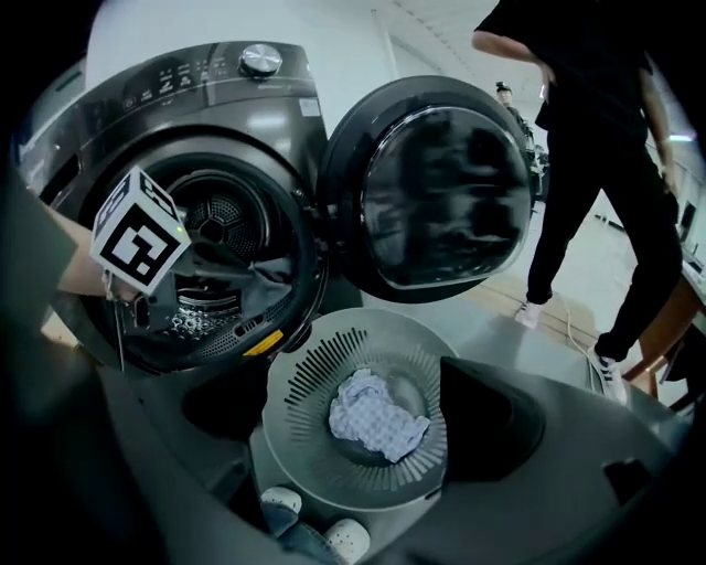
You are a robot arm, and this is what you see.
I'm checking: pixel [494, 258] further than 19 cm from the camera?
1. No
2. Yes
2
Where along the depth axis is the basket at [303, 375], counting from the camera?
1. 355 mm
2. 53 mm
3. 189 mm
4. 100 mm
1
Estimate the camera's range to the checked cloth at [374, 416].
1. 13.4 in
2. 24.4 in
1
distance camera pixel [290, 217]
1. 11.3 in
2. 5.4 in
1
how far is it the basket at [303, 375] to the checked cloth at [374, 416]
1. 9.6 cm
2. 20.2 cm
2
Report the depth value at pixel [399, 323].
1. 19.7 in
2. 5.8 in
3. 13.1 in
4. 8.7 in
3
